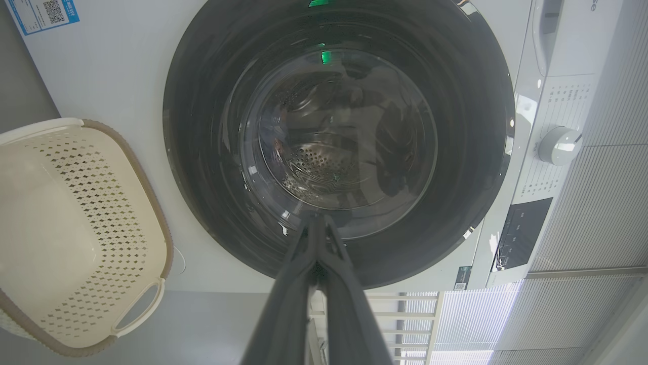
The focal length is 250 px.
**Question:** What's the extra depth of pixel (159, 167) beyond the white dial at (559, 146)?
**Answer:** 0.066 m

